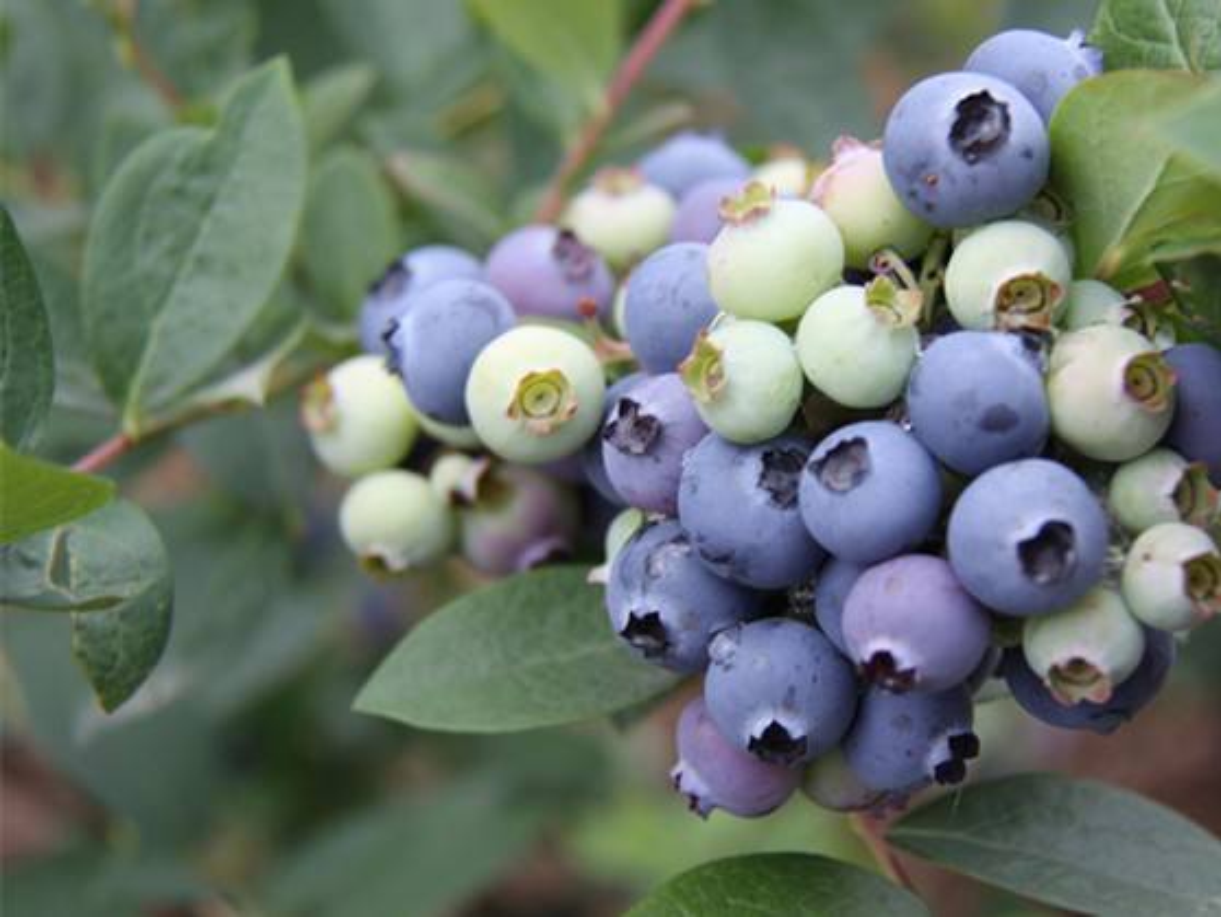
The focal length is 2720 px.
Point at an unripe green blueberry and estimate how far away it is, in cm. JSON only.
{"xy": [535, 395], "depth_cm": 24.1}
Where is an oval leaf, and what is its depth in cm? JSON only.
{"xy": [191, 244], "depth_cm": 28.4}
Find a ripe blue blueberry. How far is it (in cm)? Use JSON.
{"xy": [1088, 710], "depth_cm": 22.4}
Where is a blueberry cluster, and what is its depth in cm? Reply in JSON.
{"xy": [819, 438], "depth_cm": 22.7}
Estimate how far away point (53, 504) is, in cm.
23.1
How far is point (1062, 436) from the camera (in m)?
0.219
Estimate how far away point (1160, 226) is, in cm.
22.6
